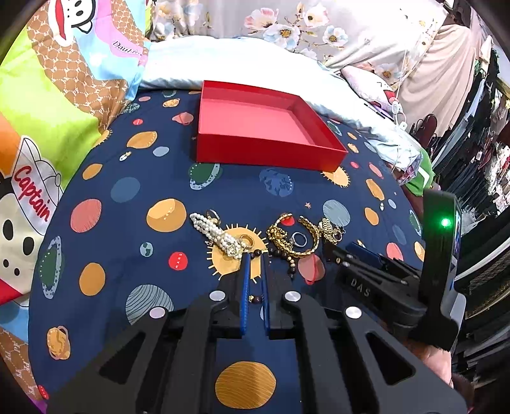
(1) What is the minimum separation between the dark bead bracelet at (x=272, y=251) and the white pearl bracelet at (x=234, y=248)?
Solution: 23mm
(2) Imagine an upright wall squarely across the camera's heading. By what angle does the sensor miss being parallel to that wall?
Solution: 50 degrees
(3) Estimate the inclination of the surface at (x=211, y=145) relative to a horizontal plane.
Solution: 88 degrees
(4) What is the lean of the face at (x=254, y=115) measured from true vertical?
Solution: 89 degrees
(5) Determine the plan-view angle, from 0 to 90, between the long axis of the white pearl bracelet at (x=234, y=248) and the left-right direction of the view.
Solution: 22 degrees
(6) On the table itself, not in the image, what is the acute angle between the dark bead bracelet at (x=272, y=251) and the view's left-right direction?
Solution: 46 degrees
